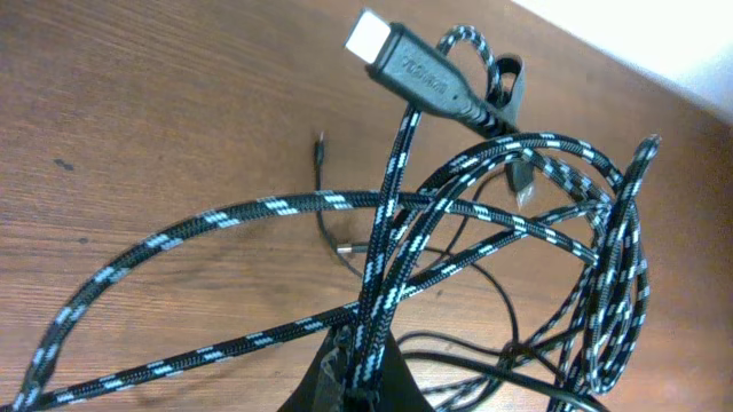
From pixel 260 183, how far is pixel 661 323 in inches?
22.68

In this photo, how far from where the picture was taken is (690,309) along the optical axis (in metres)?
0.557

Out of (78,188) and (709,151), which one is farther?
(709,151)

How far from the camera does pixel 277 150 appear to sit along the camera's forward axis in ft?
1.039

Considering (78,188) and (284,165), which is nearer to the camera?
(78,188)

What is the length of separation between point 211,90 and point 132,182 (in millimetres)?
95

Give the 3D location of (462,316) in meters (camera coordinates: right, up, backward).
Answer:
(0.094, -0.109, -0.369)

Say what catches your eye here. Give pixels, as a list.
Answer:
- braided cable (395, 218)
- black plug (403, 64)
- thin black cable (512, 316)

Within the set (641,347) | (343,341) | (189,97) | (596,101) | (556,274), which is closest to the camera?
(343,341)

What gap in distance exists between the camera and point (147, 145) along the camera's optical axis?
0.273 metres

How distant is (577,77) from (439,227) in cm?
35.5

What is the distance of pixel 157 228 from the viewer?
26.6 centimetres

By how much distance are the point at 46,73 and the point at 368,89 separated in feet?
0.825

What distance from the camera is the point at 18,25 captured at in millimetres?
251

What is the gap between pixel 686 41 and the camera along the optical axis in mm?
567

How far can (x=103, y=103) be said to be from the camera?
0.265m

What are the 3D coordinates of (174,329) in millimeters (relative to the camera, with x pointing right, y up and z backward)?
(-135, -86, -259)

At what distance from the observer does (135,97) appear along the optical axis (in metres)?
0.275
